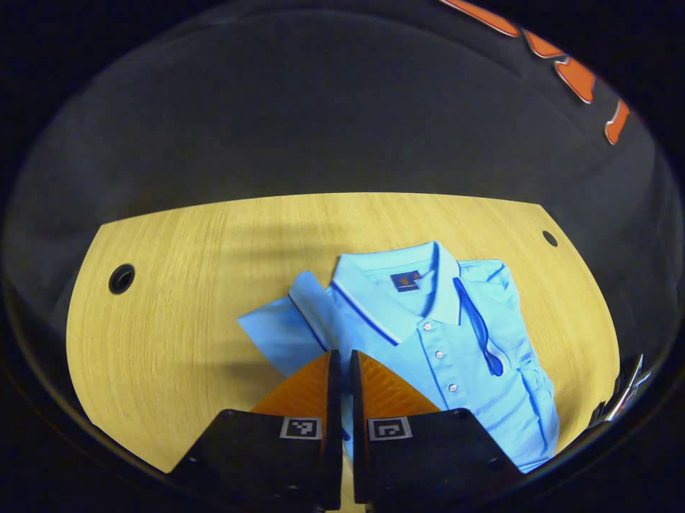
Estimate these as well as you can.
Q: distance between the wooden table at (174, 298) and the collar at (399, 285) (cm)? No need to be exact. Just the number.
27
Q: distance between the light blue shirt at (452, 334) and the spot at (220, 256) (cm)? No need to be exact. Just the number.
29
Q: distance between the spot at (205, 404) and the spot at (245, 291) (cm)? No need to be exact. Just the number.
15
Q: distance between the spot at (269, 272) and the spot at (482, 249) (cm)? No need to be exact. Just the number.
32
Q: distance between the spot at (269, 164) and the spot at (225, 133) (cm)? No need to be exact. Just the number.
8
